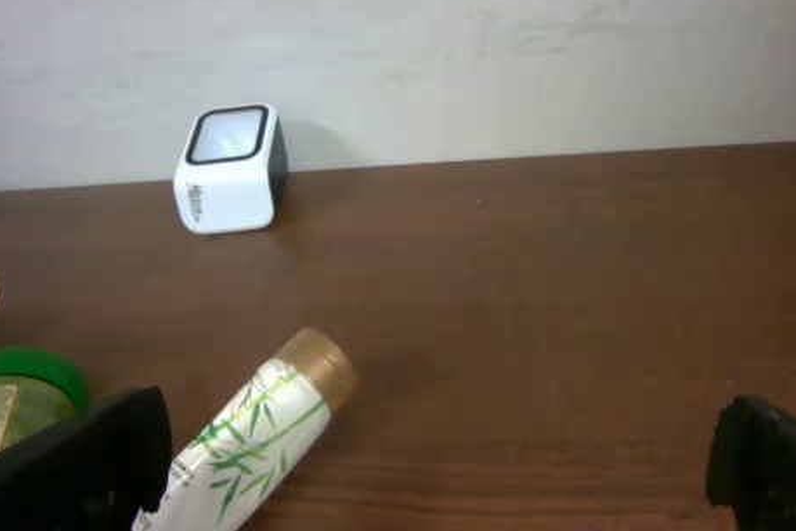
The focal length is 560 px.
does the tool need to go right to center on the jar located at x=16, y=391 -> No.
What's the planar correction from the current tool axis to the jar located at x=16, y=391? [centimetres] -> Left by 20.9 centimetres; down by 12.4 centimetres.
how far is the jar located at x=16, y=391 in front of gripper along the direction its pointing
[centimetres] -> About 14.5 centimetres.
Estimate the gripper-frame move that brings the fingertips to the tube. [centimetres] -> Left by 9.2 centimetres; down by 14.1 centimetres; forward by 11.7 centimetres.
